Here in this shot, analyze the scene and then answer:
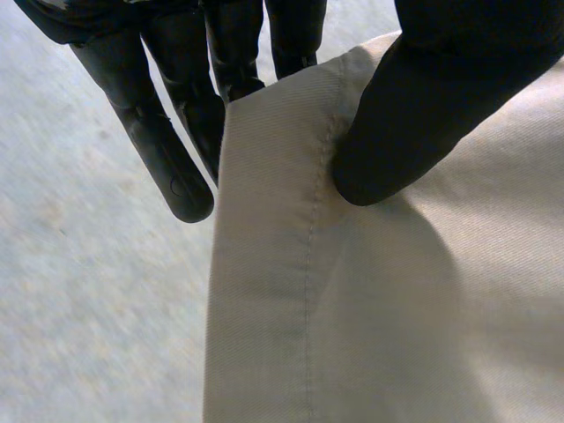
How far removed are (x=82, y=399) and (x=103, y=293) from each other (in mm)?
155

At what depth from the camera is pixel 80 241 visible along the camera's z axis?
0.516 meters

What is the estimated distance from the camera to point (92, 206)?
1.722 ft

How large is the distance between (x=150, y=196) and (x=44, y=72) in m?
0.239

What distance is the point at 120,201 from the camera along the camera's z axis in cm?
53.7

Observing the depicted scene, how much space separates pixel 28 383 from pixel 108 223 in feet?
0.813

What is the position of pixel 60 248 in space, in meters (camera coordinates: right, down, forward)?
(-0.329, 0.050, 0.507)

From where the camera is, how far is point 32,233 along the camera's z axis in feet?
1.632

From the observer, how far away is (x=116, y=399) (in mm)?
518

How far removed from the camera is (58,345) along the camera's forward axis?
499 millimetres

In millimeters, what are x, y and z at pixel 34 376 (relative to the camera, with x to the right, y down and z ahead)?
(-353, 231, 488)

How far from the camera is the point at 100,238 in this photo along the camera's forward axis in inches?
20.67

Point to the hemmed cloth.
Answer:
[369, 299]

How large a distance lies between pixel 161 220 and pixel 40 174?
18.3cm

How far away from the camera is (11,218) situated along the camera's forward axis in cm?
49.1
